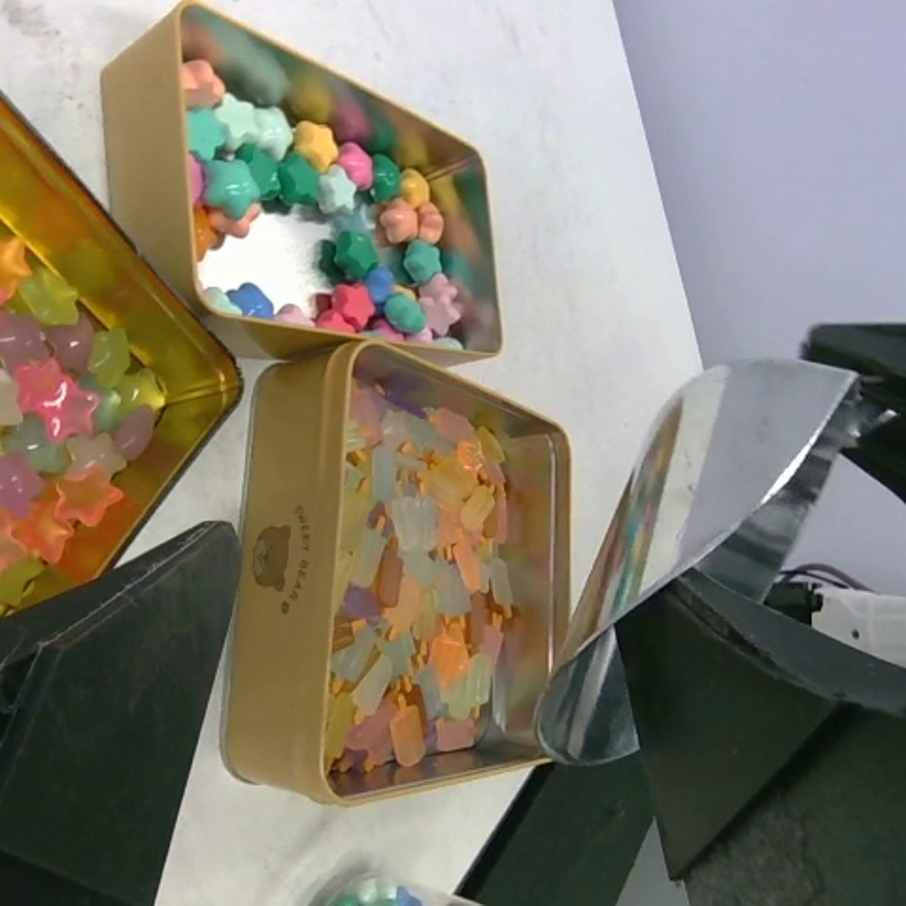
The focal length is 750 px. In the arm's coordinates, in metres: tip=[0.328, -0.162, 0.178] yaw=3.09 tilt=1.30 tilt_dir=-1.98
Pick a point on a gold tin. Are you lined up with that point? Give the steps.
Gold tin: pixel (295, 467)
Going straight down, the gripper lands at: (71, 577)
Error right in the image: about 0.076 m
Error up in the image: about 0.049 m
Image right, in the arm's axes = (cos(yaw), sin(yaw)) = (cos(3.09), sin(3.09)) = (-0.999, 0.052)
Image up, in the arm's axes = (-sin(yaw), cos(yaw)) = (-0.052, -0.999)
Move = error right * image right + error up * image up = 0.076 * (-0.999, 0.052) + 0.049 * (-0.052, -0.999) = (-0.078, -0.045) m
Goal = tip + move = (0.328, -0.162) + (-0.078, -0.045) = (0.250, -0.207) m
Distance to move = sqrt((-0.078)^2 + (-0.045)^2) = 0.090 m
Lined up (within 0.02 m)? 0.090 >= 0.02, so no
